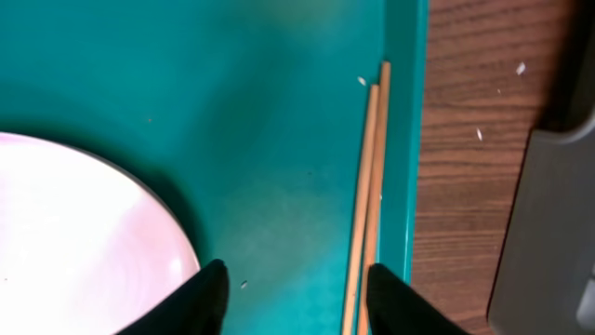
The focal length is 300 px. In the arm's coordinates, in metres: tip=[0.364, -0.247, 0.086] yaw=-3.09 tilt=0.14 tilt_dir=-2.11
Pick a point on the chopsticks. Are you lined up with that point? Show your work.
Chopsticks: pixel (369, 186)
Going straight down, the gripper lands at: (285, 175)
Error right in the picture ≈ 0.051 m
Error up in the picture ≈ -0.007 m
Picture right, in the arm's axes = (cos(yaw), sin(yaw)) = (cos(-3.09), sin(-3.09)) = (-0.999, -0.052)
Picture up, in the arm's axes = (-sin(yaw), cos(yaw)) = (0.052, -0.999)
Move = error right × picture right + error up × picture up = 0.051 × (-0.999, -0.052) + (-0.007) × (0.052, -0.999) = (-0.051, 0.004) m
Goal = tip + move = (0.364, -0.247) + (-0.051, 0.004) = (0.313, -0.243) m
Length of the move = √((-0.051)² + 0.004²) = 0.051 m
Lined up (within 0.02 m)? 0.051 ≥ 0.02, so no
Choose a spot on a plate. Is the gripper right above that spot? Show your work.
Plate: pixel (75, 243)
Going straight down, the gripper lands at: (285, 175)
Error right in the picture ≈ -0.126 m
Error up in the picture ≈ -0.039 m
Picture right, in the arm's axes = (cos(yaw), sin(yaw)) = (cos(-3.09), sin(-3.09)) = (-0.999, -0.052)
Picture up, in the arm's axes = (-sin(yaw), cos(yaw)) = (0.052, -0.999)
Move = error right × picture right + error up × picture up = -0.126 × (-0.999, -0.052) + (-0.039) × (0.052, -0.999) = (0.124, 0.046) m
Goal = tip + move = (0.364, -0.247) + (0.124, 0.046) = (0.488, -0.201) m
Length of the move = √(0.124² + 0.046²) = 0.132 m
Lined up (within 0.02 m)? 0.132 ≥ 0.02, so no
